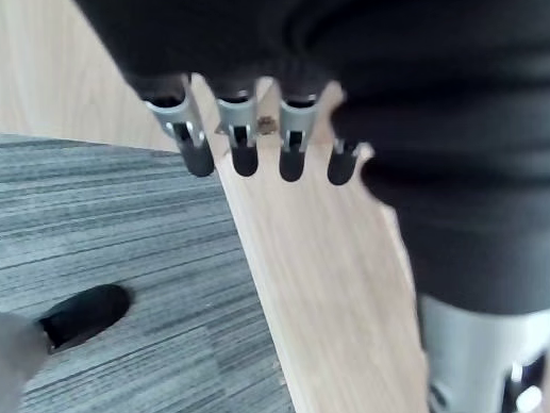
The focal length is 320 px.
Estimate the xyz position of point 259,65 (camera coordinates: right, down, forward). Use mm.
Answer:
(-3, -28, 67)

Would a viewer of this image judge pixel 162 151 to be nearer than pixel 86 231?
No

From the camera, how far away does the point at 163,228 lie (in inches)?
23.17

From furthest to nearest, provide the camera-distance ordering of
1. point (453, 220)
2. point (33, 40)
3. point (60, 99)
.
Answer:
point (60, 99) → point (33, 40) → point (453, 220)

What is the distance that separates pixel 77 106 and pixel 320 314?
47.2cm

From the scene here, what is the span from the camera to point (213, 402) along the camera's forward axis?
53.3cm

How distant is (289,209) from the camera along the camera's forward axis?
607mm

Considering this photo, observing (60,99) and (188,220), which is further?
(188,220)

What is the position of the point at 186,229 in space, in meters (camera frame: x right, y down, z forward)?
(-0.164, 0.044, 0.607)

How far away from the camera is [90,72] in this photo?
1.232ft

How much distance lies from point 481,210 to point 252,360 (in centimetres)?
61.6

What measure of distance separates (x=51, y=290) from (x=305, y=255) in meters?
0.399

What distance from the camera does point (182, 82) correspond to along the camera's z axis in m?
0.099

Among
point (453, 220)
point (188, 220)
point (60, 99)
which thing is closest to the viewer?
point (453, 220)

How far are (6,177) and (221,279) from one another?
0.365 meters

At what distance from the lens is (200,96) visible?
17.27 inches

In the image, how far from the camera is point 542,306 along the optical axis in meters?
0.047

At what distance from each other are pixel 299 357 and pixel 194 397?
7.68 inches

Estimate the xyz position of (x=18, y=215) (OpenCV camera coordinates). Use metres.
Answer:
(-0.381, 0.015, 0.500)

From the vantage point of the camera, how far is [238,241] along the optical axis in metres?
0.651

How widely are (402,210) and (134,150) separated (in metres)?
0.628

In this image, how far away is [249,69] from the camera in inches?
2.74

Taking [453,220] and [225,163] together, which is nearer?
[453,220]
